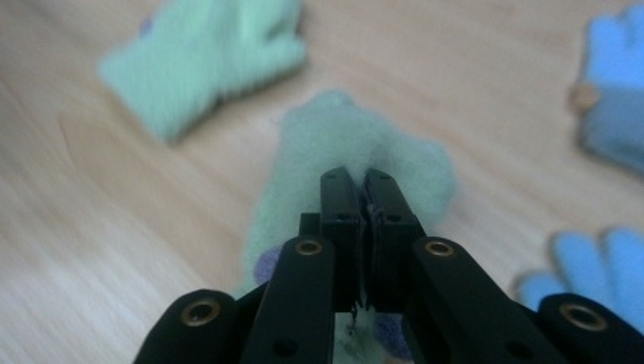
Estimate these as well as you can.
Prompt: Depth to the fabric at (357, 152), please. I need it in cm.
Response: 9.2 cm.

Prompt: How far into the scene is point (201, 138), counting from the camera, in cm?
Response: 16.6 cm.

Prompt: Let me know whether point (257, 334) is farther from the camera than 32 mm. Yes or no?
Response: Yes.

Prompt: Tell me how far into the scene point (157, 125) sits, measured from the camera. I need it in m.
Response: 0.150 m.

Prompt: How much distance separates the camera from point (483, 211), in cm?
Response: 15.5 cm.

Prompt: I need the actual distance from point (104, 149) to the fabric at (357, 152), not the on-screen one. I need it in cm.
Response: 13.7 cm.

